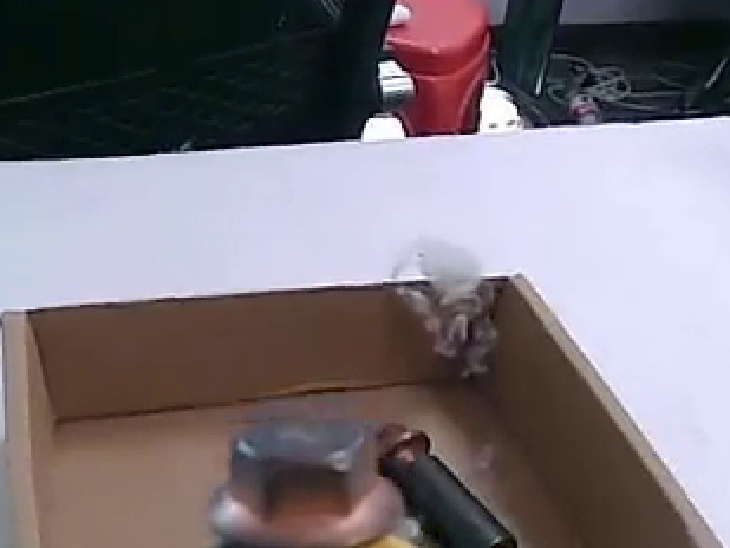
camera to the bolt seen at (x=301, y=483) distance pls
I need it in centimetres. Answer in JSON.
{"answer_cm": 11.2}

What's the length of the vector from point (x=634, y=17) to the bolt seen at (x=301, y=483), in centimetres? Answer in JSON.
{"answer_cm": 238.2}

I'd like the distance from the camera to point (x=119, y=312). I need it in centimetres. Answer in JSON.
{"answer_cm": 31.2}

Point (x=237, y=338) — depth, in centimetres? Answer in JSON.
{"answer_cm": 33.3}

Less than 500cm between the lens and point (x=634, y=17)? Answer in JSON.
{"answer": true}

Identify the one closer to the camera: point (x=83, y=336) or point (x=327, y=475). Answer in JSON.
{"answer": "point (x=327, y=475)"}

